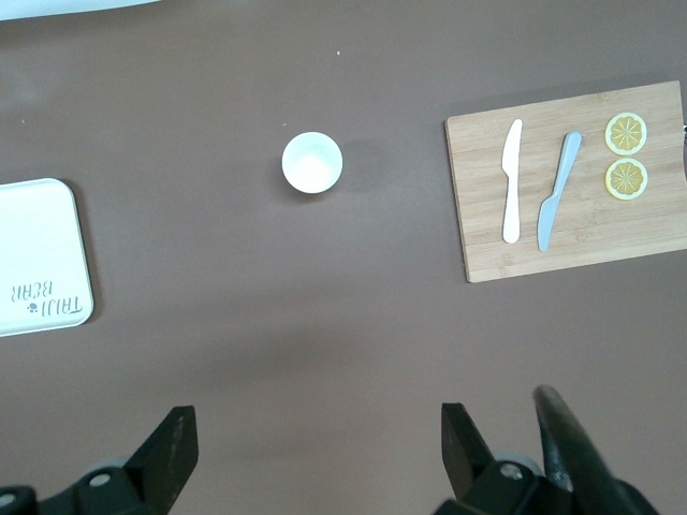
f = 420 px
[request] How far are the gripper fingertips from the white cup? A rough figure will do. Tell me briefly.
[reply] 42 cm away.
